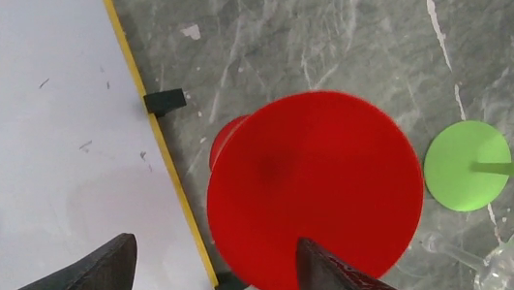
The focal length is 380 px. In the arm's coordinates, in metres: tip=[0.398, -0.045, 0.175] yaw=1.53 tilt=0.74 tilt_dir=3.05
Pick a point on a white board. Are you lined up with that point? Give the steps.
White board: pixel (38, 164)
Where the gripper would land, going straight down: (221, 244)
Error right in the picture: about -0.110 m
Error up in the picture: about 0.029 m
Picture right, in the arm's axes = (cos(yaw), sin(yaw)) = (cos(1.53), sin(1.53)) = (0.041, 0.999)
Picture up, in the arm's axes = (-sin(yaw), cos(yaw)) = (-0.999, 0.041)
Move = error right * picture right + error up * picture up = -0.110 * (0.041, 0.999) + 0.029 * (-0.999, 0.041) = (-0.033, -0.109) m
New position = tip + move = (0.398, -0.045) + (-0.033, -0.109) = (0.365, -0.154) m
Distance to move = sqrt((-0.033)^2 + (-0.109)^2) = 0.114 m
Lined up (within 0.02 m)? 0.114 >= 0.02, so no
